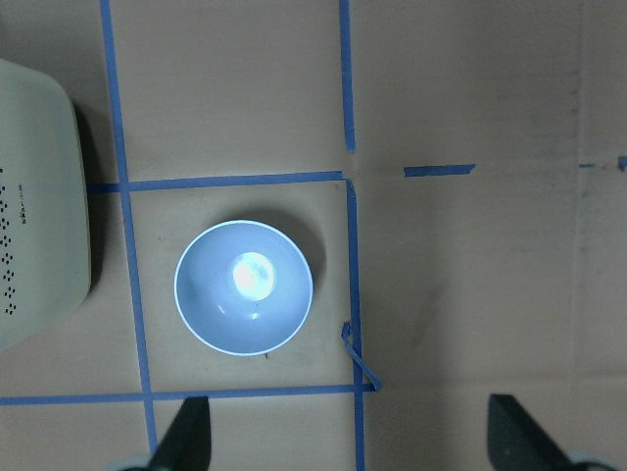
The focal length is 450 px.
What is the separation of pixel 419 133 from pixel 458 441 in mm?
348

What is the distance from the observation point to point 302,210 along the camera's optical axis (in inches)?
19.00

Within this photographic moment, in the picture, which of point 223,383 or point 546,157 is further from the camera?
point 223,383

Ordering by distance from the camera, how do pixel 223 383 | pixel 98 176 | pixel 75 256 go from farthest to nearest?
pixel 223 383 → pixel 98 176 → pixel 75 256

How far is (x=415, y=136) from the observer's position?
46.7 cm

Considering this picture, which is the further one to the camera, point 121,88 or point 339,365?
point 339,365

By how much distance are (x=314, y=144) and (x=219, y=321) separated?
0.210 m

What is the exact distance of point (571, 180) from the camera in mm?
469

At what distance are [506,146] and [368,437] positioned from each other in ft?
1.162

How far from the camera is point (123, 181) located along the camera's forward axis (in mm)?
479

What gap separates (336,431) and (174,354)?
0.204m

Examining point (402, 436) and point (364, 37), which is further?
point (402, 436)

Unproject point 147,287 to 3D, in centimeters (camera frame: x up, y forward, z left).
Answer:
(-5.8, 49.9, 18.7)

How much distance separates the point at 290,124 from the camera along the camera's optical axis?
46.7 centimetres

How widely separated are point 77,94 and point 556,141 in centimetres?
49.4

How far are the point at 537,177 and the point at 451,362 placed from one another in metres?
0.219

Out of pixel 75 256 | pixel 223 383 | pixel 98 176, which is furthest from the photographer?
pixel 223 383

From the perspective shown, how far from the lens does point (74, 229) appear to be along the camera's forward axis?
444mm

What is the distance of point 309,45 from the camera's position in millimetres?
455

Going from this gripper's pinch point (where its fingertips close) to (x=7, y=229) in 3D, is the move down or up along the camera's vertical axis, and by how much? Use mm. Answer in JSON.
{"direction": "up", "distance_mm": 63}

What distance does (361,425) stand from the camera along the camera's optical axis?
51.8cm

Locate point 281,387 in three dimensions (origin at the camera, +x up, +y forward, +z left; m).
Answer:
(-0.172, 0.514, 0.041)

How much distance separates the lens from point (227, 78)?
0.461m

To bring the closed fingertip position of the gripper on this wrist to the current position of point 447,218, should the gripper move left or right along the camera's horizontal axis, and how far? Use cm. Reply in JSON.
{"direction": "right", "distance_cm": 12.5}

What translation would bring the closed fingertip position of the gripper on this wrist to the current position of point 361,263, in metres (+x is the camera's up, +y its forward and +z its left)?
(0.028, 0.329, -0.035)

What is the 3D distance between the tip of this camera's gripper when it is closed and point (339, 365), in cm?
35.9

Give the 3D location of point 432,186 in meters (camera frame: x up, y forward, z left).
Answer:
(0.050, 0.474, -0.120)
